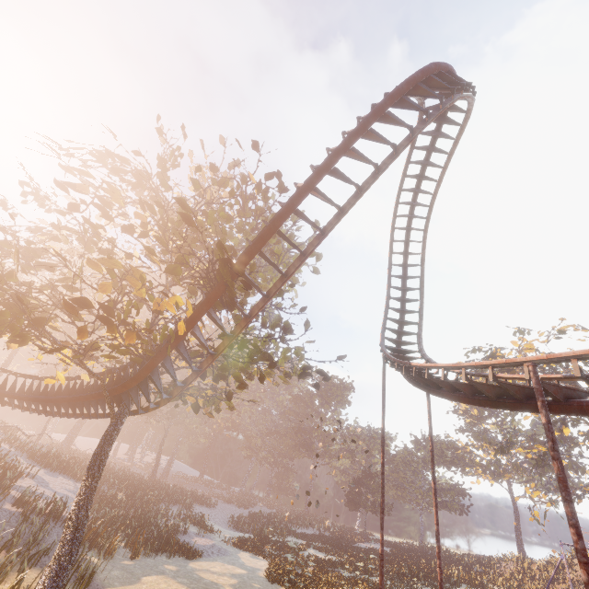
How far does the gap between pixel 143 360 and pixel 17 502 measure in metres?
13.8

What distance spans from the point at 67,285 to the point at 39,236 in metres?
5.34

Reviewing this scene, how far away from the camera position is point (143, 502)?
32125 mm

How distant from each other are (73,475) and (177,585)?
20.3 m

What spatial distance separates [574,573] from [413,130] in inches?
1947

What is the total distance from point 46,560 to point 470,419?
68.6 meters

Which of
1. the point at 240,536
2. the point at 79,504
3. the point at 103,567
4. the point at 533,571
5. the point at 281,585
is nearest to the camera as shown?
the point at 79,504

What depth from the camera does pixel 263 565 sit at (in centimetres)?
2156

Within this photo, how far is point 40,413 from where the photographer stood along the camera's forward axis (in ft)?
60.8

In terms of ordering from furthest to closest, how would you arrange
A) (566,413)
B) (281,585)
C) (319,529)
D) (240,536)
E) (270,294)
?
(319,529), (240,536), (281,585), (270,294), (566,413)

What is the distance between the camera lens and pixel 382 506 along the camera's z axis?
465 inches

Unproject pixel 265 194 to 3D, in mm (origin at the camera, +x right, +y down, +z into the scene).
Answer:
(-1456, -5014, 14789)

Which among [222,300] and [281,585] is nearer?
[222,300]

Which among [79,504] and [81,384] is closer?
[79,504]

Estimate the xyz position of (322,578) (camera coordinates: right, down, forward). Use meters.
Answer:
(1.88, 19.06, 19.77)

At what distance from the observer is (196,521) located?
30266 millimetres

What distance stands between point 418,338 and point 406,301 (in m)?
3.37

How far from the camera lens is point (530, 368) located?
6.72 meters

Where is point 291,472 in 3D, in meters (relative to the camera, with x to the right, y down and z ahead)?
(-0.68, 37.57, 62.12)

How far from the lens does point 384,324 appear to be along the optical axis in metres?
18.2

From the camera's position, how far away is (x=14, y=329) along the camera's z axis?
9.47 metres

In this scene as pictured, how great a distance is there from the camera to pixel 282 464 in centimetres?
7562

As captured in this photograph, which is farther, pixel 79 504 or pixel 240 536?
pixel 240 536
